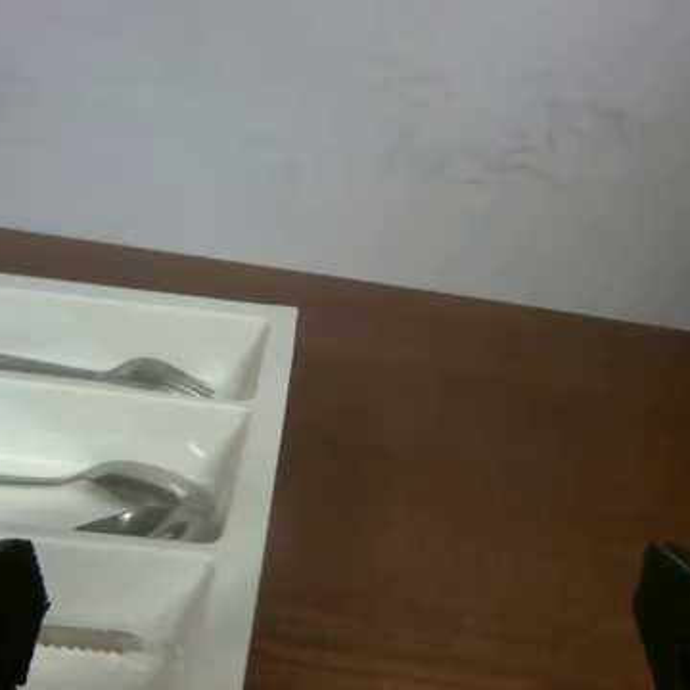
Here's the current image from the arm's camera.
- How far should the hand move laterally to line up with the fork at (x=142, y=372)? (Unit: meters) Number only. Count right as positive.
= -0.130
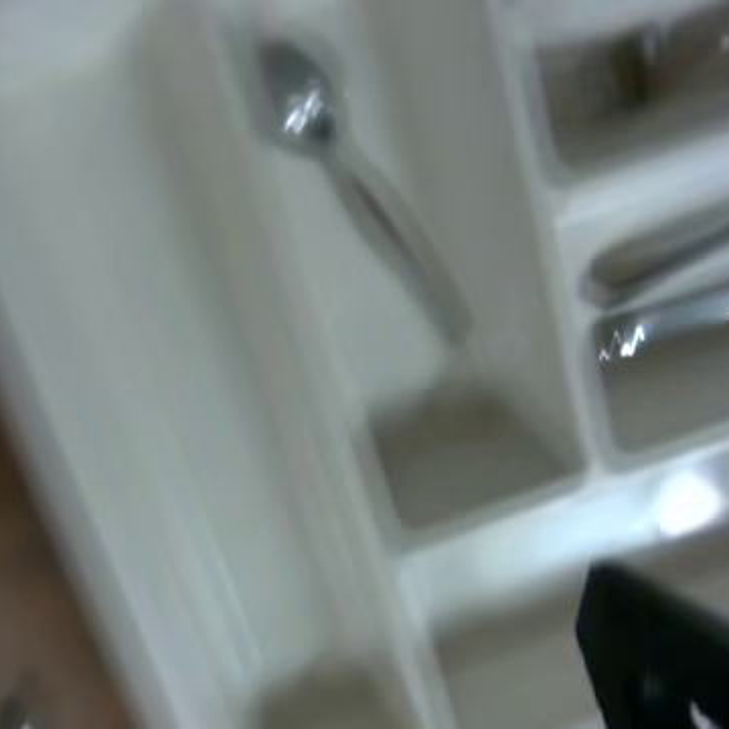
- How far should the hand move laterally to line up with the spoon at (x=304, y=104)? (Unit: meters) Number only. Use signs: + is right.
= +0.011
